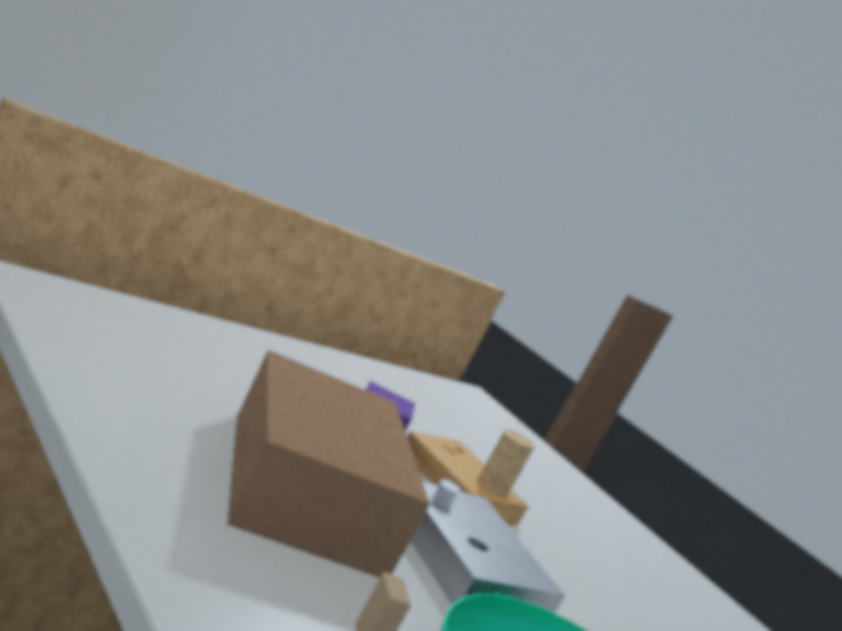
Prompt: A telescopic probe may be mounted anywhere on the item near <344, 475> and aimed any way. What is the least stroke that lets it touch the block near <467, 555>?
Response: 0.8 inches

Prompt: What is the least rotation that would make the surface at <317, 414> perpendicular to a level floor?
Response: 90°

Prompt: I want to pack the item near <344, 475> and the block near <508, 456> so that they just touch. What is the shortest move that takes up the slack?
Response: 3.7 inches

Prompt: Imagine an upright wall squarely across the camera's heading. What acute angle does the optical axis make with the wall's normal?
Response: 11°

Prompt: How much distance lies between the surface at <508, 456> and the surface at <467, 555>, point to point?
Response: 8.7 inches

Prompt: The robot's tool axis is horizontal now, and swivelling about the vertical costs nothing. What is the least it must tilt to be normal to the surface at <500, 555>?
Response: 90°

